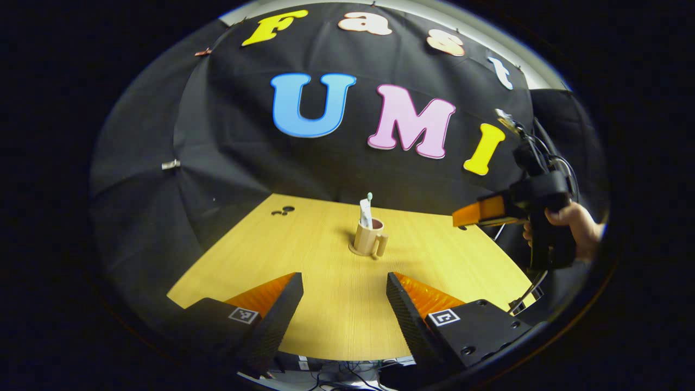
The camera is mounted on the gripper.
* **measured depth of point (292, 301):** 11.3 cm
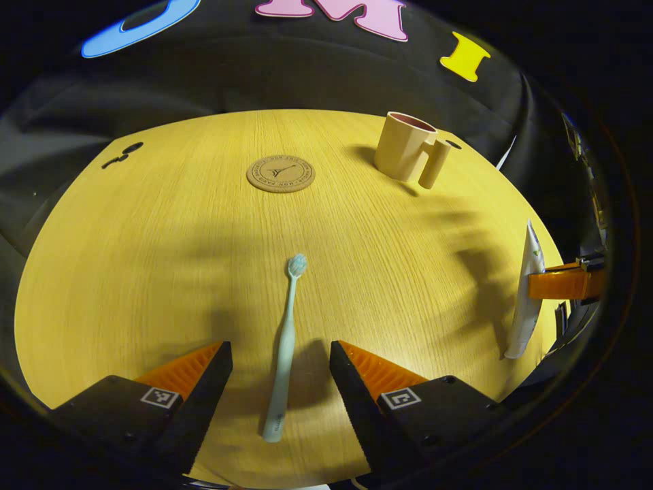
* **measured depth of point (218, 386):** 8.9 cm
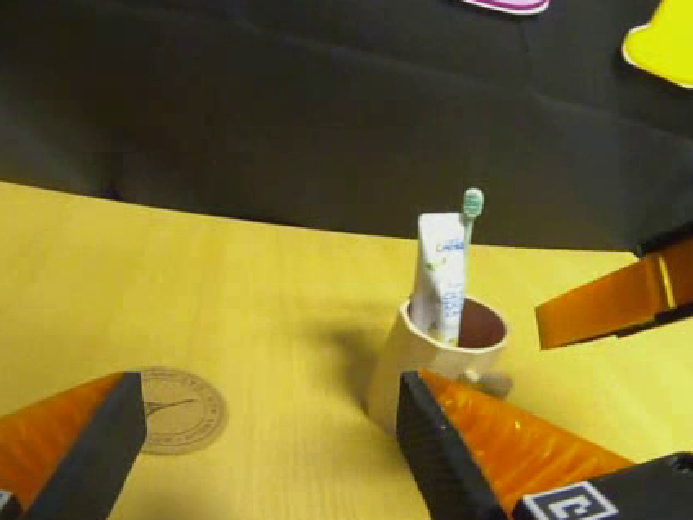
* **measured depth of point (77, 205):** 52.6 cm
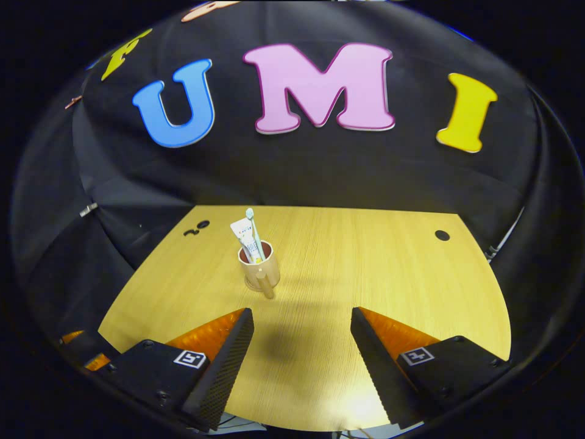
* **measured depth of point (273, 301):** 39.9 cm
